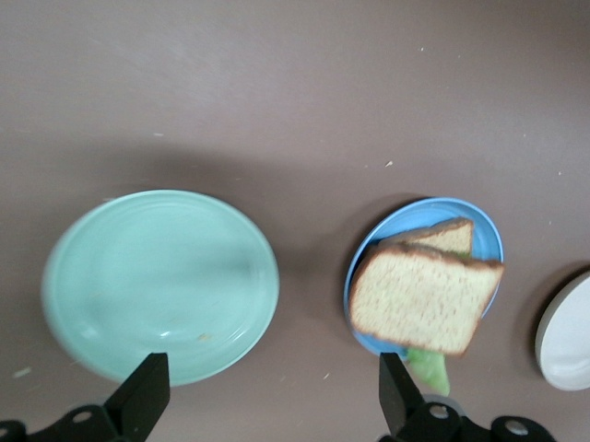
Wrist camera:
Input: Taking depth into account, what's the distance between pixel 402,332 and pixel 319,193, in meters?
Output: 0.177 meters.
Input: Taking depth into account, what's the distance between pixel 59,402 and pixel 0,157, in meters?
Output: 0.248 meters.
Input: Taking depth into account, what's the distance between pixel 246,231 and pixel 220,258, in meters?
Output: 0.039 meters.
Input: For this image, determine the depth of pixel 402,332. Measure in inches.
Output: 15.3 inches.
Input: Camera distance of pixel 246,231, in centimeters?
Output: 33.9 centimeters.
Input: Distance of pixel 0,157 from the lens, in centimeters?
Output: 28.6 centimeters.
